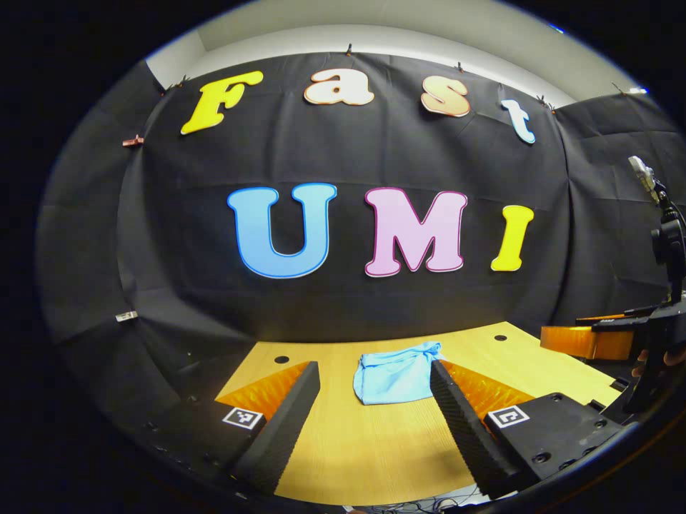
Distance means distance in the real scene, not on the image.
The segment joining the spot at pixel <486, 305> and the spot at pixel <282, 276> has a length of 77.1 centimeters.
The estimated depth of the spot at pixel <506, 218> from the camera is 68.0 centimeters.
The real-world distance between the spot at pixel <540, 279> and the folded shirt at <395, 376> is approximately 79.7 centimeters.
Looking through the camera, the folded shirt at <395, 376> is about 55.8 centimeters away.
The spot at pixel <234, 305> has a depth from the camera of 70.4 centimeters.
